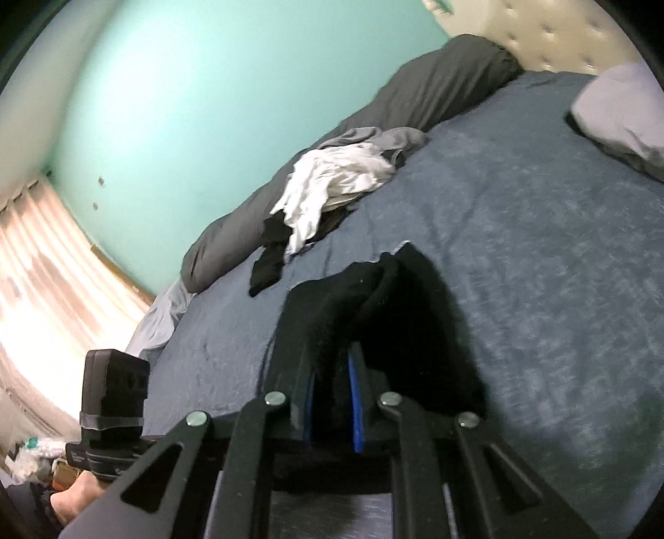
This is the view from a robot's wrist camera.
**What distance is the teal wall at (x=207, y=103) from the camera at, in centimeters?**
Close to 85.7 cm.

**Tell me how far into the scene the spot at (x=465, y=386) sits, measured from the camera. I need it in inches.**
That's 6.3 in.

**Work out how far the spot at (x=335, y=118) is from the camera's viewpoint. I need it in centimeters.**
I'd estimate 87.7 cm.

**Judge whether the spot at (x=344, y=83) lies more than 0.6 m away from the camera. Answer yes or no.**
Yes.

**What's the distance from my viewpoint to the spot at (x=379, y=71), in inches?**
Looks like 28.2 in.

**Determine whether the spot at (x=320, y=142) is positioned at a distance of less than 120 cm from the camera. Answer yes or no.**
Yes.

